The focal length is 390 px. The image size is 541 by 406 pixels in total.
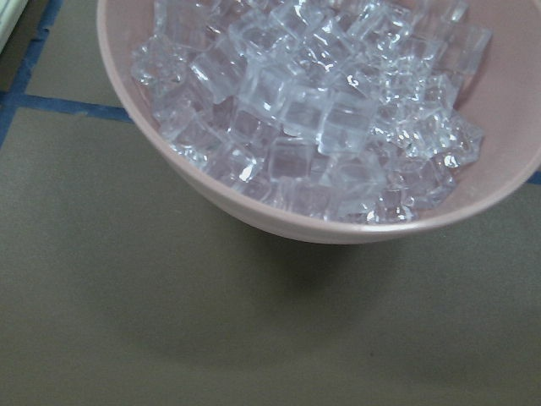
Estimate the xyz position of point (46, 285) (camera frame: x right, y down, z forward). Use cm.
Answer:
(-12.0, 4.3, 20.9)

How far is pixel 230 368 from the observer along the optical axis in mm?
203

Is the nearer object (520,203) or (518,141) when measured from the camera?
(518,141)

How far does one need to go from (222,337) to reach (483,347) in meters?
0.14

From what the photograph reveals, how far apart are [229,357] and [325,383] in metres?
0.05

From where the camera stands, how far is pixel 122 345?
0.664ft

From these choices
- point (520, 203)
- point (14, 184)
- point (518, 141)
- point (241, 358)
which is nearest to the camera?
point (518, 141)

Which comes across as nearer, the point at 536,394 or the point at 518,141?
the point at 518,141

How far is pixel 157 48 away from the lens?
18.7 centimetres

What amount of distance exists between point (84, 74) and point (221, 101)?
0.12 meters

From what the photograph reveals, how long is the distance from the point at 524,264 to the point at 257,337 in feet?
0.56

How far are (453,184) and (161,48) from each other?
0.515 feet

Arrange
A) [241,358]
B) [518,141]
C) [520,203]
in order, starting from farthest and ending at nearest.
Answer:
[520,203] > [241,358] > [518,141]

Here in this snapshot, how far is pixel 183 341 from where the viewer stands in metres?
0.21

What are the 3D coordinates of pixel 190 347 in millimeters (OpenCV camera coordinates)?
(-42, 74, 205)

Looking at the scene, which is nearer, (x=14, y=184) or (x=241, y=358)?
(x=241, y=358)

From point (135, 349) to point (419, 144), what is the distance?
178 mm

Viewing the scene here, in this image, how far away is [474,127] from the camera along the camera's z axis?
0.20m

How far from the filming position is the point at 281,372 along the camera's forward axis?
0.20 metres

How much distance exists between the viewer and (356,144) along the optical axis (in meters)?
0.19

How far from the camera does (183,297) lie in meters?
0.21

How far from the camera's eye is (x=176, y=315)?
0.21m

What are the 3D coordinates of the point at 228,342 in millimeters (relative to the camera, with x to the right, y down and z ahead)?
(-22, 72, 208)
